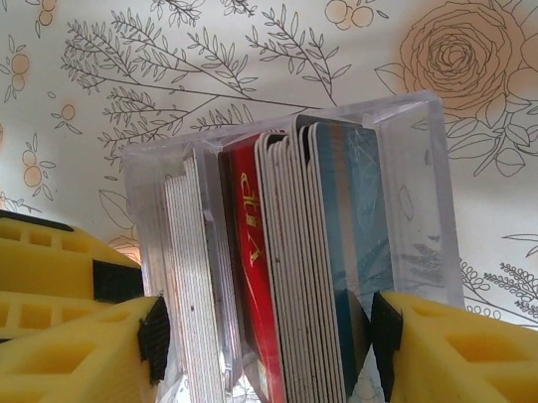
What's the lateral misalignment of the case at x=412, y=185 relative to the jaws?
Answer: right 2.1 in
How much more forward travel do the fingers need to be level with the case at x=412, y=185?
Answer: 2.2 in
